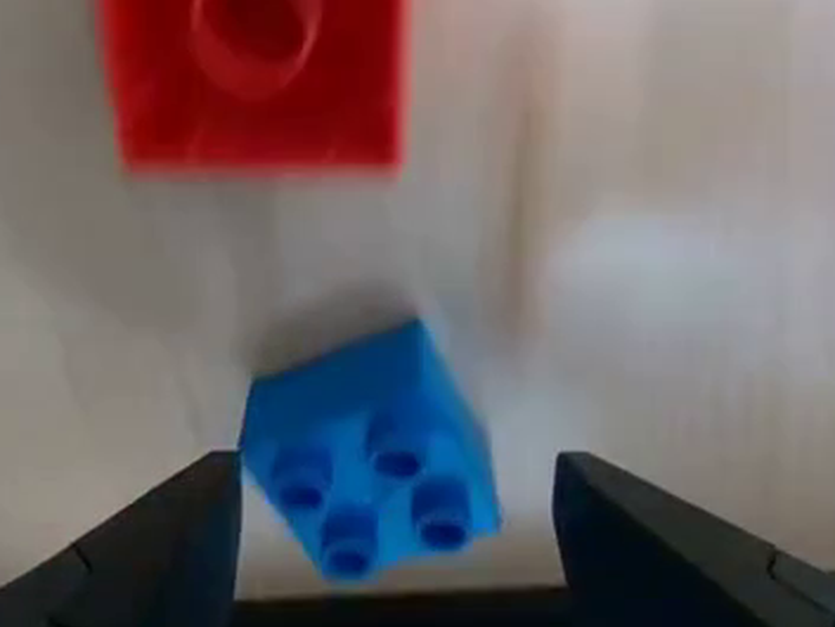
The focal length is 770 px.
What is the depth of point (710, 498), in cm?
13.6
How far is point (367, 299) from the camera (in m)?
0.118
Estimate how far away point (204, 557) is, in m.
0.085
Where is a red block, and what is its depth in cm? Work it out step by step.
Location: (251, 1)
Opposite edges: (102, 43), (403, 43)
Span in pixels = 403 - 102 = 301 px
True span ≈ 3.0 cm
Depth = focal length · true span / span in pixels = 770 · 3.0 / 301 = 7.7 cm
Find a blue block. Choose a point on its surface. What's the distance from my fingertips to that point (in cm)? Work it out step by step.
Where the fingertips would meet: pixel (400, 479), depth ≈ 10.9 cm
Blue block: pixel (360, 445), depth ≈ 11.1 cm
Forward = object depth - fingertip depth = 11.1 - 10.9 = 0.2 cm
Right of the fingertips ≈ -0.6 cm
Down from the fingertips ≈ -0.4 cm
Total distance = √(forward² + right² + down²) = √(0.2² + (-0.6)² + (-0.4)²) = 0.7 cm
